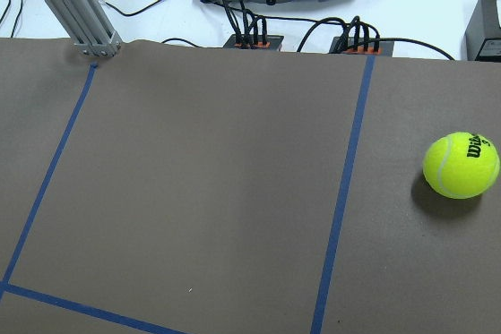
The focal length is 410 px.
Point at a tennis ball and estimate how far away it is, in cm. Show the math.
Position in the image: (462, 161)
Edge pixels: (461, 132), (461, 198)
Size in the image = 198 − 132 = 66 px
Actual size ≈ 6.6 cm
Depth = focal length × actual size ÷ size in the image = 410 × 6.6 ÷ 66 = 41.0 cm
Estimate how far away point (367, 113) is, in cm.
50.9
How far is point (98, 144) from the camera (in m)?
0.588
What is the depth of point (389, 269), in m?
0.438
